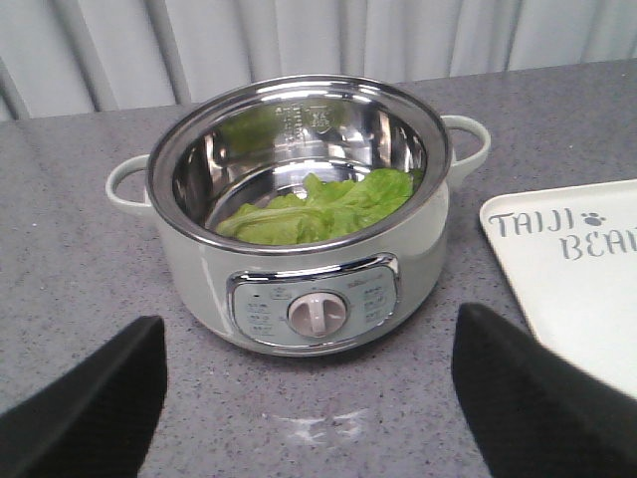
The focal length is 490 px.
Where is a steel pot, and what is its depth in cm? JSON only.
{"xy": [198, 269], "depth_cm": 33.9}
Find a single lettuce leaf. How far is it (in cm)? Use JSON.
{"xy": [327, 204], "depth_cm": 42.4}
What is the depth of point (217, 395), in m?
0.386
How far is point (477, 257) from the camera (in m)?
0.464
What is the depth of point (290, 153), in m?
0.495
